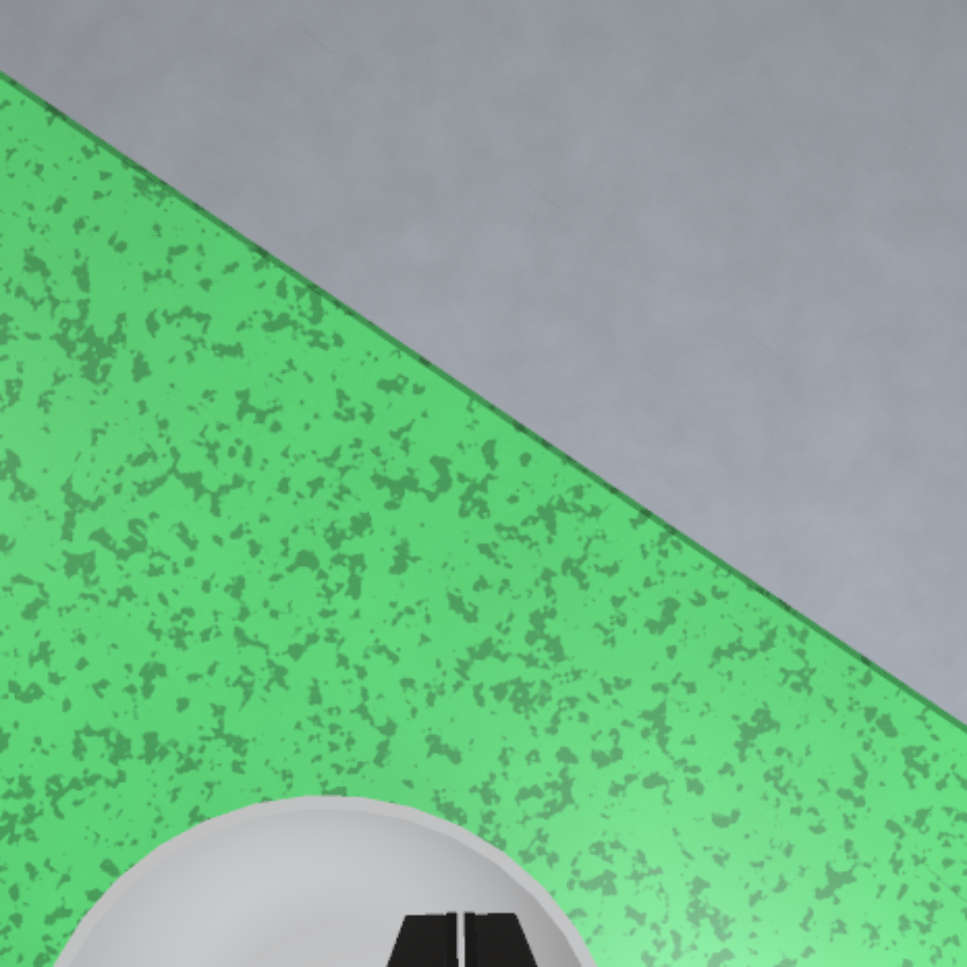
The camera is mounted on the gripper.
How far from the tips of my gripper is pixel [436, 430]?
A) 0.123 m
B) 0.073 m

A) 0.123 m

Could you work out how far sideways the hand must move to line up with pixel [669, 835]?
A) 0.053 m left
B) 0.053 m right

B) 0.053 m right

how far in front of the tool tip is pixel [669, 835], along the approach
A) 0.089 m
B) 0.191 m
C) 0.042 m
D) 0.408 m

A) 0.089 m

